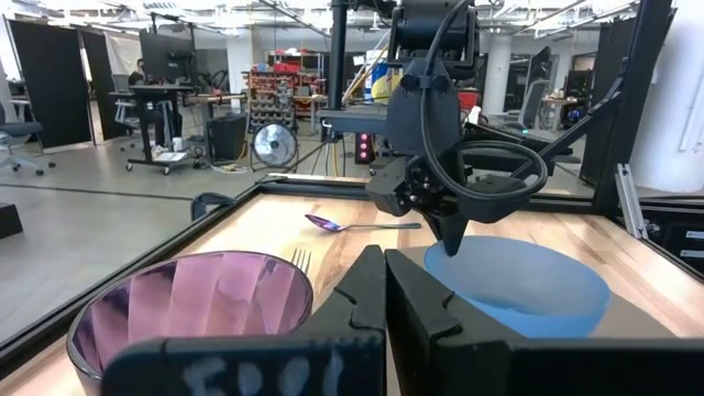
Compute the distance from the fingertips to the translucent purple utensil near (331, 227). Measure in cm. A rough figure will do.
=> 40
